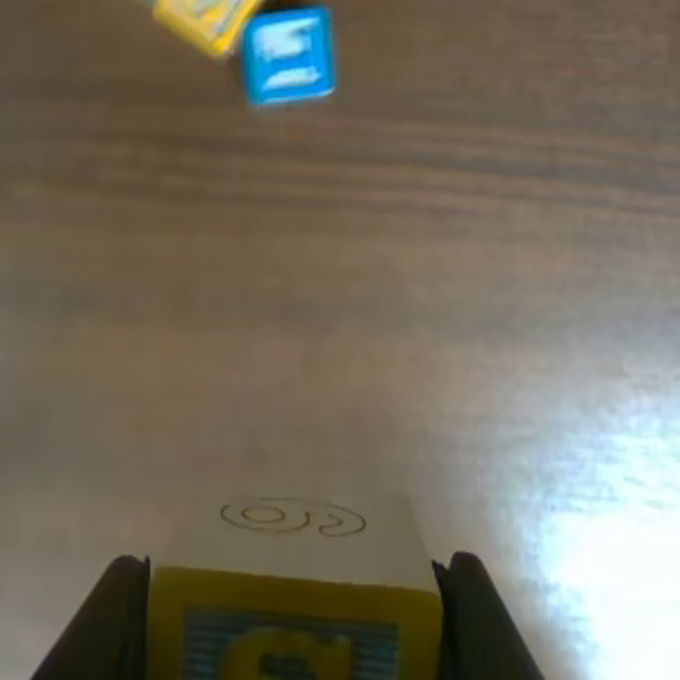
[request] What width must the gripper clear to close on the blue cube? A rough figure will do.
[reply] 32 millimetres
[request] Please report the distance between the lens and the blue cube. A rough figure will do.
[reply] 263 millimetres
